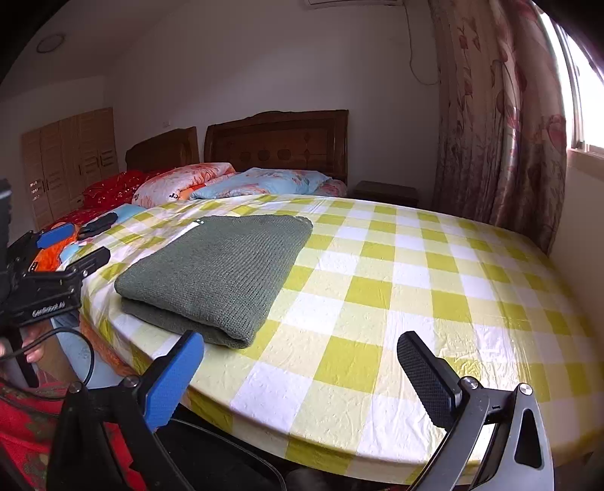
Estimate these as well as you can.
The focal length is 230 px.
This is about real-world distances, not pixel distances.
The vector from the point at (333, 133) to the point at (306, 151) has a length of 26.6 centimeters.
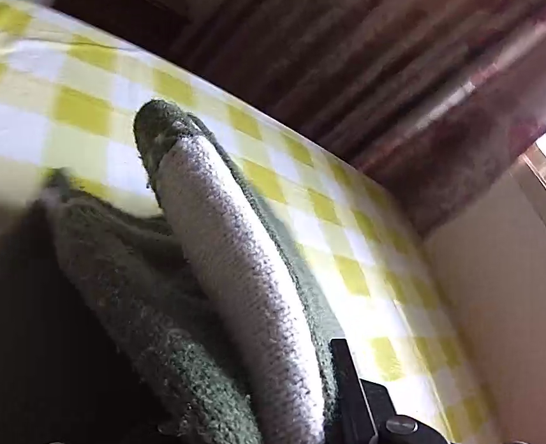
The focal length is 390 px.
The vector from the point at (278, 425) to the point at (438, 360) has a length of 50.6 centimeters.
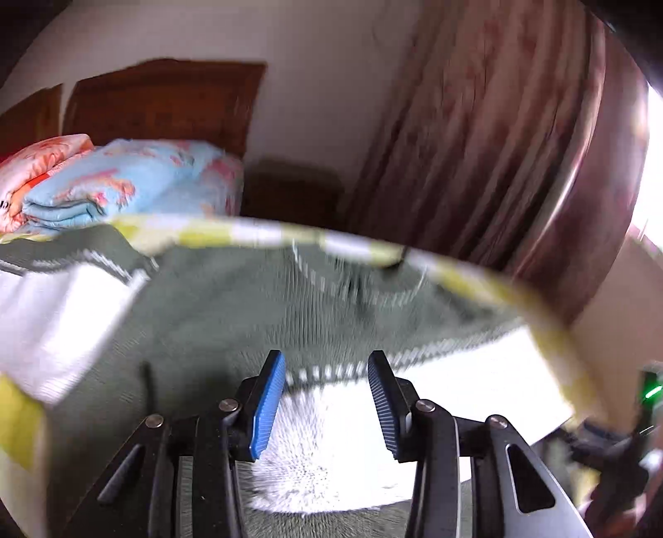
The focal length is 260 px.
The vector from the point at (204, 150) to the point at (322, 454) has a length of 124.4 centimeters.
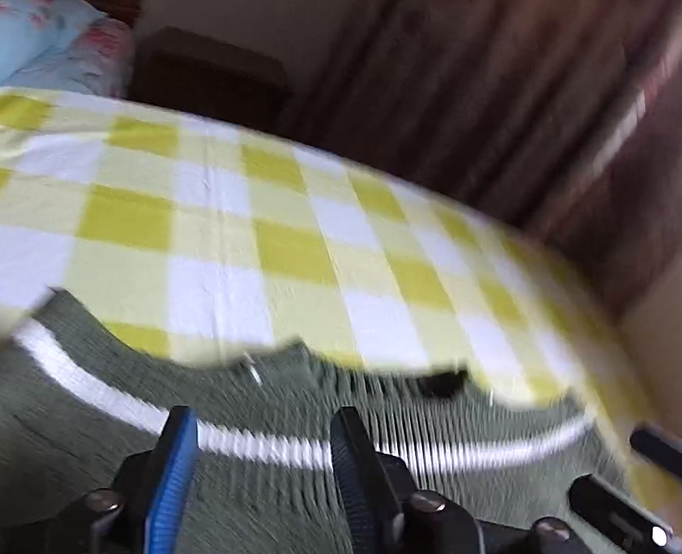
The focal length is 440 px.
The vector from the point at (528, 31) to the point at (591, 358) has a length of 63.5 centimeters.
